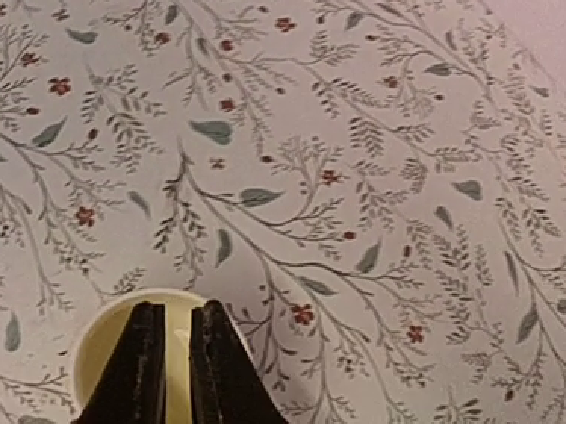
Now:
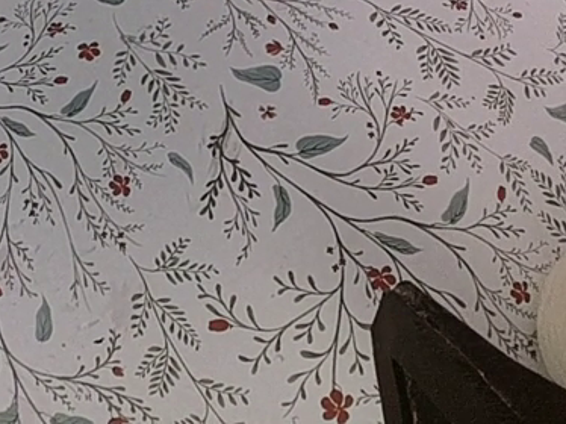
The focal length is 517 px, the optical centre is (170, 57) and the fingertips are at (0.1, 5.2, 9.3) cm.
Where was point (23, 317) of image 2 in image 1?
out of view
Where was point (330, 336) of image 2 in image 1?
[259, 359]
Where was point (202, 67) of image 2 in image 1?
[162, 115]
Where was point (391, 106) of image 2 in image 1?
[322, 169]
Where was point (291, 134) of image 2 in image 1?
[236, 185]
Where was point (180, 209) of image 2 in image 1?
[138, 243]
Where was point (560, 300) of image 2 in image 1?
[448, 343]
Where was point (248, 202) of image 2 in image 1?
[196, 241]
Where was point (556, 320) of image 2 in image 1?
[443, 358]
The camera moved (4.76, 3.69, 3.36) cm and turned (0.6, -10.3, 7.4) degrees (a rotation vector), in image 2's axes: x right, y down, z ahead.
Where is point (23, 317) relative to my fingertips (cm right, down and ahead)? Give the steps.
In image 1: out of view, so can't triangulate
Depth ≈ 26.4 cm
Right of the camera ≈ -8.5 cm
Down from the camera ≈ 15.0 cm
Offset = (right, down, depth) - fingertips = (-8.5, 15.0, 26.4) - (0.1, 5.2, 9.3) = (-8.6, 9.8, 17.1) cm
Would closing now pinch that exact spot? no
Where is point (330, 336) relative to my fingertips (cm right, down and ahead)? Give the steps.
In image 1: (259, 359)
Lens distortion: large, but it mostly cancels out here
With the camera's turn undone = (259, 359) rotated by (-0.6, 10.3, -7.4) degrees = (402, 363)
Disparity in x = 402 - 330 = 72 px
Pixels from centre = 402 - 170 = 232 px
Depth = (focal length × move right - pixels from centre × move ahead) / disparity = (517 × 4.76 - 232 × 3.36) / 72 = (2460.92 - 779.52) / 72 = 1681.4 / 72 = 23.4 cm
Right of the camera ≈ 8.4 cm
Down from the camera ≈ 14.7 cm
Offset = (right, down, depth) - fingertips = (8.4, 14.7, 23.4) - (0.1, 5.2, 9.3) = (8.3, 9.5, 14.1) cm
Would closing now pinch that exact spot? no
